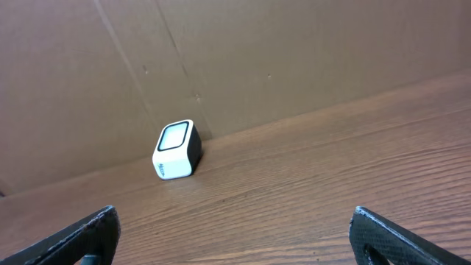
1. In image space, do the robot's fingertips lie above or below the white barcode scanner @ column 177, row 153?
Below
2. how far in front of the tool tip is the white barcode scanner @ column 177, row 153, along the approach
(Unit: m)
0.373m
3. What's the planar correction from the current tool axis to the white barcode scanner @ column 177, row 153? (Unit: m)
Left: 0.122m; down: 0.184m
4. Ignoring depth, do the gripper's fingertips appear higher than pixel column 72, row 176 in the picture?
No
